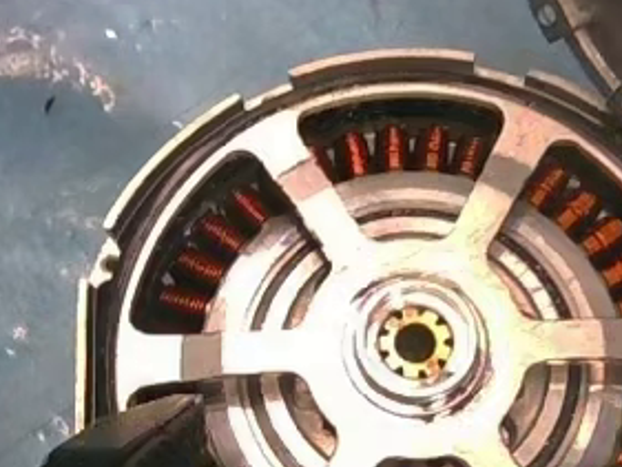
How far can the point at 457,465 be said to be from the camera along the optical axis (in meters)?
0.111

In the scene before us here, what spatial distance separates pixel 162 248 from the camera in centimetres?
12.9

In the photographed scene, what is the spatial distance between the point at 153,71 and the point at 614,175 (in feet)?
0.315

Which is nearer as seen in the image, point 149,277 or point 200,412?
point 200,412

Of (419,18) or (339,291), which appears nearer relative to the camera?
(339,291)

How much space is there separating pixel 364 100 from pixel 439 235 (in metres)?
0.024

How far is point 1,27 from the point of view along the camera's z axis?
0.609 feet

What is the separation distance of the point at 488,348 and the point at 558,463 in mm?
18

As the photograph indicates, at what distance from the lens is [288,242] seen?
129 mm

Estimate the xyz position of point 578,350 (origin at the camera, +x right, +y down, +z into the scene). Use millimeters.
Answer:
(35, 15, 112)

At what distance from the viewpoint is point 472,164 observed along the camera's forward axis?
0.132m

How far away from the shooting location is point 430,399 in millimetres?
111

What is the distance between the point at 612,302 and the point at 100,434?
0.072 meters

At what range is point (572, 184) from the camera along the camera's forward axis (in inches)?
5.17

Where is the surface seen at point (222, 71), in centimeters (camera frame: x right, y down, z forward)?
(-1.7, -3.2, 18.1)

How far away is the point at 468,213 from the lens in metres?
0.124

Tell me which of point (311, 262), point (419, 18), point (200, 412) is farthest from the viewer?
point (419, 18)

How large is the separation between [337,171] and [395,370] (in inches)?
1.36

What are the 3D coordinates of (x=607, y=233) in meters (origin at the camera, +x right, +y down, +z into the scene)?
(0.044, 0.000, 0.127)

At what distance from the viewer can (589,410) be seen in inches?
4.44

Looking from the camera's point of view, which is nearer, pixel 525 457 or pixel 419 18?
pixel 525 457

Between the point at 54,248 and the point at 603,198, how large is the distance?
100mm

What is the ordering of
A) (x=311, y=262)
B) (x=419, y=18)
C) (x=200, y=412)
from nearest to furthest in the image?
1. (x=200, y=412)
2. (x=311, y=262)
3. (x=419, y=18)
